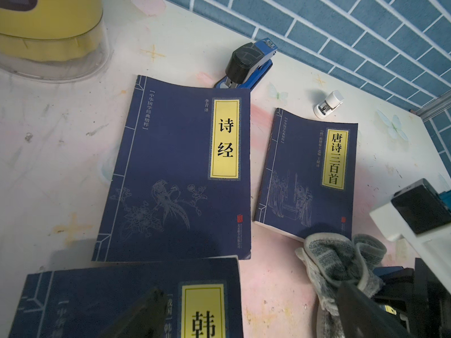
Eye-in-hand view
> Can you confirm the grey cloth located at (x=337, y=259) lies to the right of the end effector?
Yep.
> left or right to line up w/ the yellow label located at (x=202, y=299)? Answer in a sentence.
To line up with the yellow label located at (x=202, y=299), the gripper must shift left.
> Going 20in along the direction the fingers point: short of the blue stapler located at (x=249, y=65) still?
Nope.
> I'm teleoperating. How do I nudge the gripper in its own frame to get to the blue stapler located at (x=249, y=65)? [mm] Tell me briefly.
It's 3mm to the left, 101mm up and 196mm forward.
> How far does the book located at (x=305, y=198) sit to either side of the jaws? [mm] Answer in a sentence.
To line the gripper up with the book located at (x=305, y=198), it needs to move 73mm to the right.
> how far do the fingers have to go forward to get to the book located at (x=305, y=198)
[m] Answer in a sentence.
The axial distance from the jaws to the book located at (x=305, y=198) is 0.155m.
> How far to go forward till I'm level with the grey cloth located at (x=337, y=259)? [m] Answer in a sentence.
Projected onto the approach axis, the distance from the fingertips to the grey cloth located at (x=337, y=259) comes to 0.086m.
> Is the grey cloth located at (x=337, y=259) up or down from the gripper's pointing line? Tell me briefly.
It's down.
